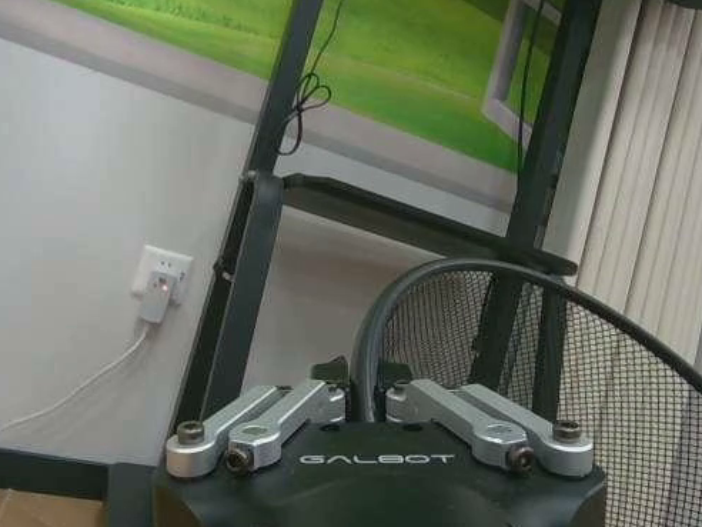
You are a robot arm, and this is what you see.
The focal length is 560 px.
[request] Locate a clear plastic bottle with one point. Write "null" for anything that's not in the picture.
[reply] null
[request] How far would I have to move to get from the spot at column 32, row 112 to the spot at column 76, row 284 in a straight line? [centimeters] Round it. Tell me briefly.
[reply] Estimated: 28 cm.
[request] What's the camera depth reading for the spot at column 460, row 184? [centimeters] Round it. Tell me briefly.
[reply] Somewhere near 114 cm.
